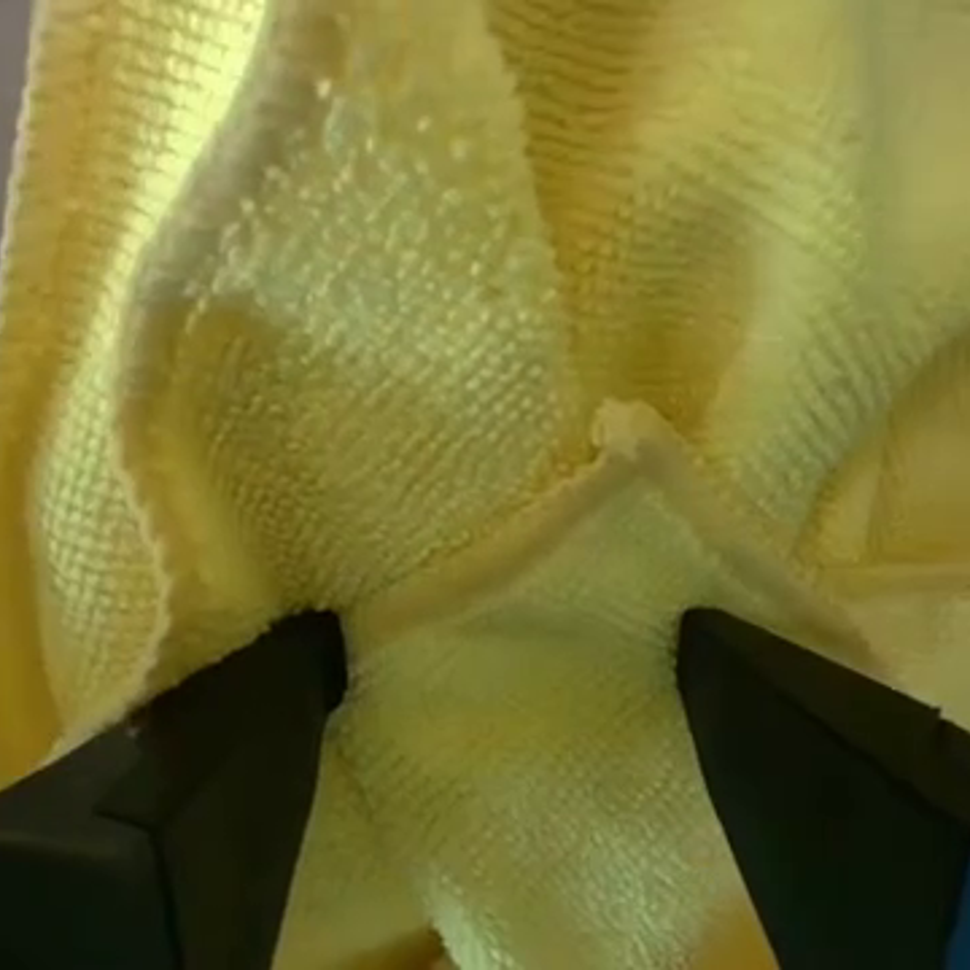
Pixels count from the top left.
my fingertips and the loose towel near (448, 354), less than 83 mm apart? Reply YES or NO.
YES.
